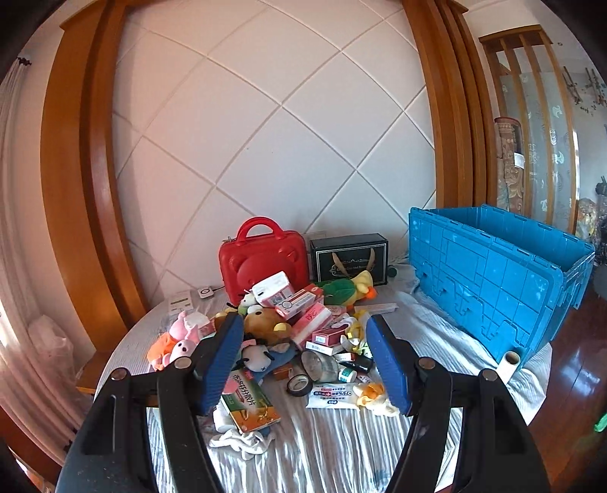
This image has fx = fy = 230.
Question: The red case near (263,256): more than 200 cm from the lens or not? True or false?
Answer: false

Question: What is the depth value of the table near (334,448)? [centimeters]
Answer: roughly 31.2 cm

Question: Find the depth of the black box near (349,259). [centimeters]
Answer: roughly 80.7 cm

Question: I'm trying to figure out if the spot at (120,301) or the spot at (347,437) is closer to the camera. Which?
Answer: the spot at (347,437)

Question: Report the depth value at the spot at (128,155). [centimeters]
Answer: roughly 69.4 cm

Question: Where along the depth axis is the spot at (295,306), counting from the camera? [centimeters]
Answer: roughly 55.1 cm

Question: Say whether the spot at (406,281) is located less than 40 cm from the camera that shot this. True or false?
Answer: false

Question: Distance of the spot at (368,105) from the lens? [centimeters]
Answer: roughly 85.4 cm

